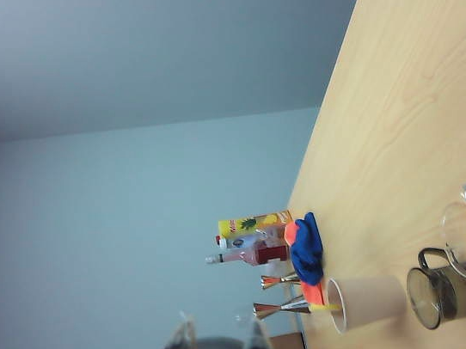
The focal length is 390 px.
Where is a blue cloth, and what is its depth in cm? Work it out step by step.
Pixel: (307, 251)
Edges: (305, 215), (307, 283)
Apparent size = √((307 - 305)² + (283 - 215)²) = 68 px
Physical size ≈ 16.6 cm
Distance = focal length × physical size / apparent size = 390 × 16.6 / 68 = 95.2 cm
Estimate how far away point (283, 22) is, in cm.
208.2
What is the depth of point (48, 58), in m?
1.952
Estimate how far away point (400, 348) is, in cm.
59.0
